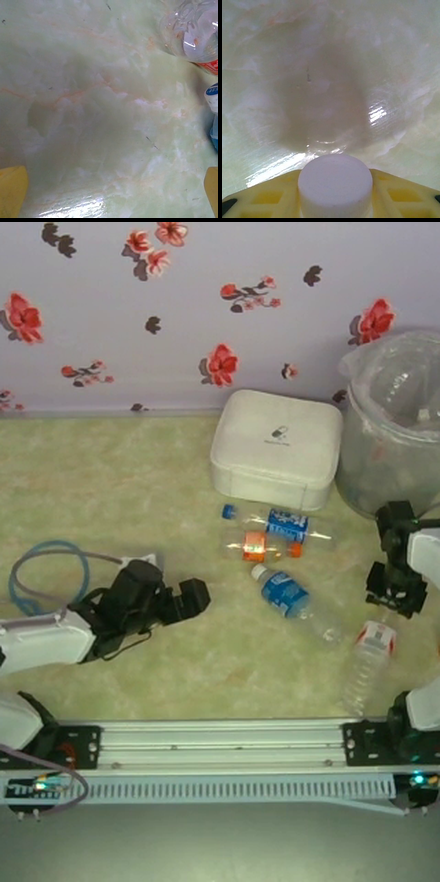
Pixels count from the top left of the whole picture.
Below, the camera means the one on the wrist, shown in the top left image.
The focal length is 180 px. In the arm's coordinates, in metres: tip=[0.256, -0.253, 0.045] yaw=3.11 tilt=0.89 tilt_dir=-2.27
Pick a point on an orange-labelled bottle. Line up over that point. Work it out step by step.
Orange-labelled bottle: pixel (209, 36)
Going straight down, the gripper lands at: (88, 158)
Offset right in the picture ≈ 0.081 m
Offset up in the picture ≈ 0.095 m
Picture right, in the arm's axes = (cos(yaw), sin(yaw)) = (cos(3.11), sin(3.11)) = (-1.000, 0.032)
Picture up, in the arm's axes = (-sin(yaw), cos(yaw)) = (-0.032, -1.000)
Move = offset right * picture right + offset up * picture up = 0.081 * (-1.000, 0.032) + 0.095 * (-0.032, -1.000) = (-0.084, -0.092) m
Target = tip + move = (0.256, -0.253) + (-0.084, -0.092) = (0.172, -0.345) m
Distance to move = sqrt((-0.084)^2 + (-0.092)^2) = 0.125 m
Lined up before moving (within 0.02 m)? 0.125 >= 0.02, so no
